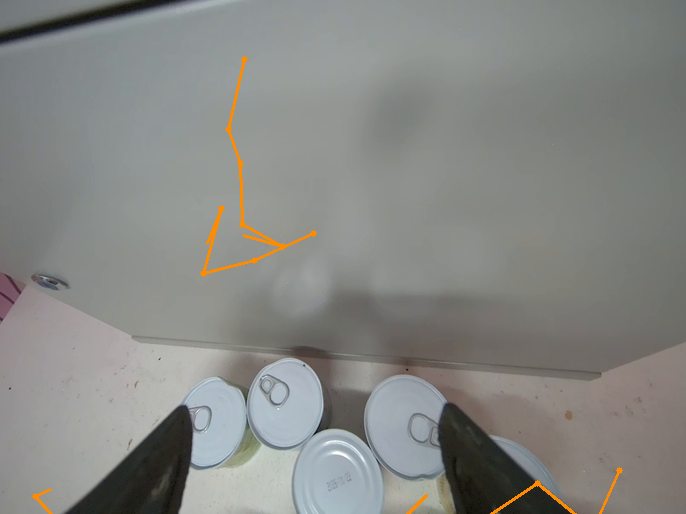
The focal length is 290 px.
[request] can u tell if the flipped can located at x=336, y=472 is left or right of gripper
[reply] right
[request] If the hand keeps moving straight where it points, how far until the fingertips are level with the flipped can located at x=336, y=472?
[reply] 7.6 cm
